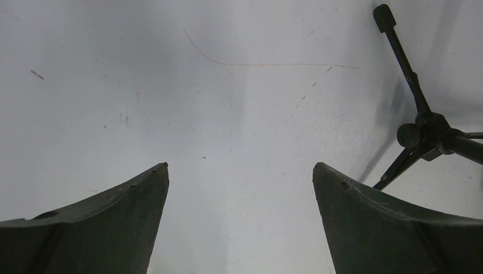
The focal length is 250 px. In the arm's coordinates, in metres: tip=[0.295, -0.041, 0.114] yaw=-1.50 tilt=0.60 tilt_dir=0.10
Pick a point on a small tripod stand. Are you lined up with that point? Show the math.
Small tripod stand: at (428, 138)
Going straight down, the gripper lands at: (243, 128)
Gap right in the image ≈ 0.161 m
Gap up in the image ≈ 0.001 m
Image right, in the arm's axes = (cos(yaw), sin(yaw)) = (cos(-1.50), sin(-1.50)) = (0.071, -0.997)
Image up, in the arm's axes = (-sin(yaw), cos(yaw)) = (0.997, 0.071)
Move = gap right * image right + gap up * image up = 0.161 * (0.071, -0.997) + 0.001 * (0.997, 0.071) = (0.012, -0.160) m
Goal = tip + move = (0.295, -0.041) + (0.012, -0.160) = (0.307, -0.201) m
Length of the move = sqrt(0.012^2 + (-0.160)^2) = 0.160 m
Lined up (within 0.02 m)? 0.160 >= 0.02, so no
